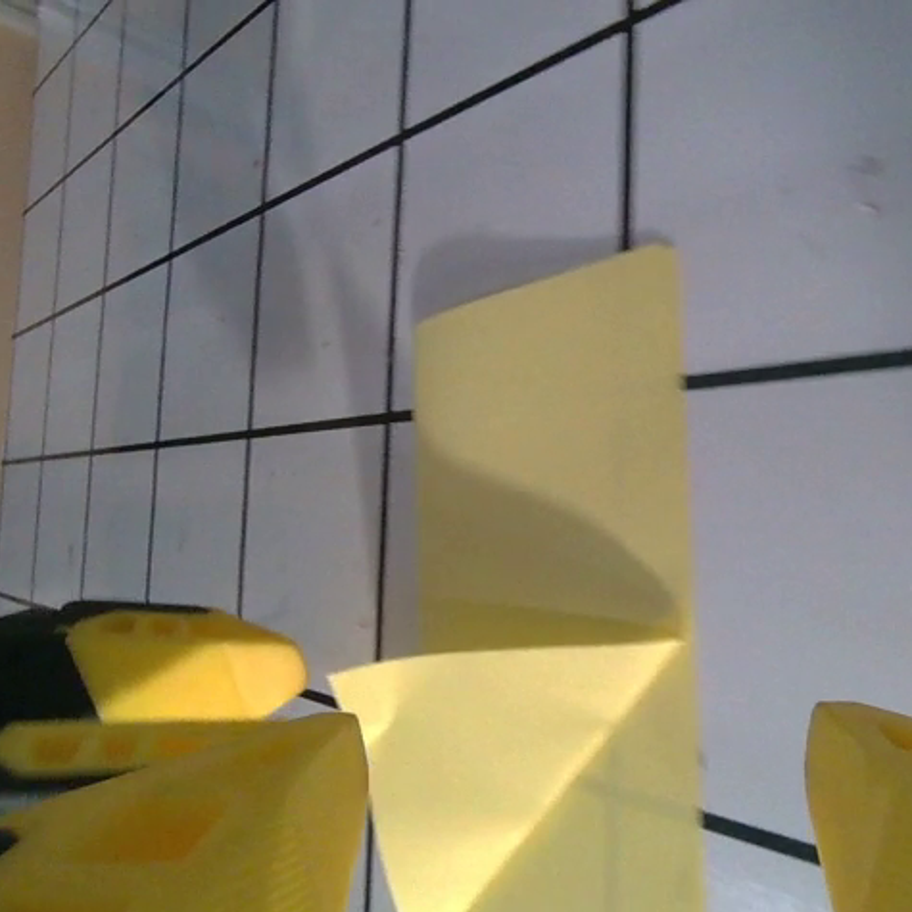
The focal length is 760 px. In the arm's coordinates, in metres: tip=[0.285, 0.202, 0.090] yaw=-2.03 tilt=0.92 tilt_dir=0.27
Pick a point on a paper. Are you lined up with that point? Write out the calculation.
Paper: at (557, 463)
Going straight down, the gripper lands at: (840, 686)
Offset right in the picture ≈ -0.073 m
Offset up in the picture ≈ 0.054 m
Picture right, in the arm's axes = (cos(yaw), sin(yaw)) = (cos(-2.03), sin(-2.03)) = (-0.443, -0.896)
Picture up, in the arm's axes = (-sin(yaw), cos(yaw)) = (0.896, -0.443)
Move = offset right · picture right + offset up · picture up = -0.073 · (-0.443, -0.896) + 0.054 · (0.896, -0.443) = (0.081, 0.041) m
Goal = tip + move = (0.285, 0.202) + (0.081, 0.041) = (0.366, 0.243) m
Length of the move = √(0.081² + 0.041²) = 0.091 m
Lined up (within 0.02 m)? 0.091 ≥ 0.02, so no
